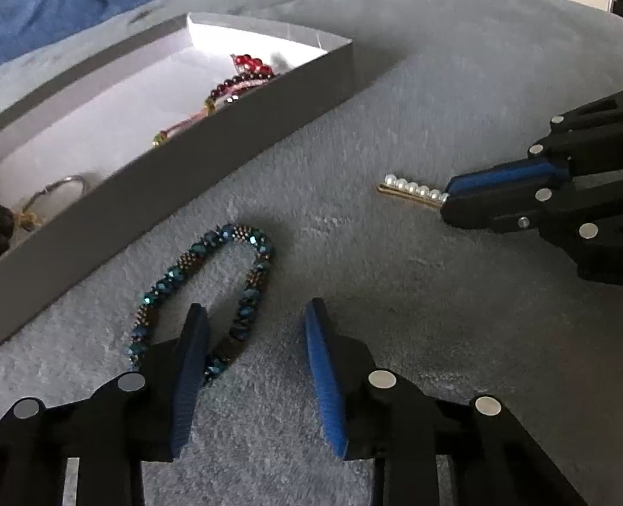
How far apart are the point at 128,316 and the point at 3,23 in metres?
0.91

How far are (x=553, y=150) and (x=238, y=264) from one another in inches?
5.70

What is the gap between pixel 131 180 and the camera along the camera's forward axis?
0.413 ft

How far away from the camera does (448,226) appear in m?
0.14

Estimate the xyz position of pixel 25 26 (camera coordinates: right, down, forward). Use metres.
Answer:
(-0.642, -0.521, 0.506)

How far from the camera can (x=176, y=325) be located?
12.1cm

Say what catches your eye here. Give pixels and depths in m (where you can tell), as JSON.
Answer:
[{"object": "metal ring", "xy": [65, 187]}, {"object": "blue-beaded bracelet", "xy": [251, 283]}, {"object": "shallow grey box", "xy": [170, 184], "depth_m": 0.143}]

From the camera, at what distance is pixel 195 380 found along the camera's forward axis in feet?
0.30

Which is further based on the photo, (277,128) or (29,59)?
(29,59)

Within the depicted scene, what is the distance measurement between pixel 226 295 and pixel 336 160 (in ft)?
0.28

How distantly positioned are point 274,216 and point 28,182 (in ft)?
0.57

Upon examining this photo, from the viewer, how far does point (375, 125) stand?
7.48 inches

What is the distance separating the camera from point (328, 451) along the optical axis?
3.65 inches

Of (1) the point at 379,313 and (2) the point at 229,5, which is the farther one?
(2) the point at 229,5

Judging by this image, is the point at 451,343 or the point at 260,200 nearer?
the point at 451,343

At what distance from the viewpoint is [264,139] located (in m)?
0.17

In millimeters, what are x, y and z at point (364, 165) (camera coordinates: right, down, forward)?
(26, -41, 169)

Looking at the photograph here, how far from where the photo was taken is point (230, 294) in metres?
0.13
